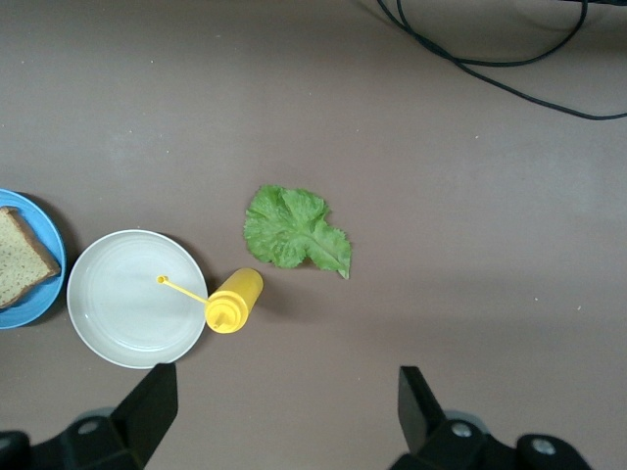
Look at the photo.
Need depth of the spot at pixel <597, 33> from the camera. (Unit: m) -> 0.503 meters
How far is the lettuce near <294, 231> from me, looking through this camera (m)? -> 0.534 meters
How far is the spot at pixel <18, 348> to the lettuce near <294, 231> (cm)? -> 45.4 centimeters
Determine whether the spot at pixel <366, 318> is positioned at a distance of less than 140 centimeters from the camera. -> yes
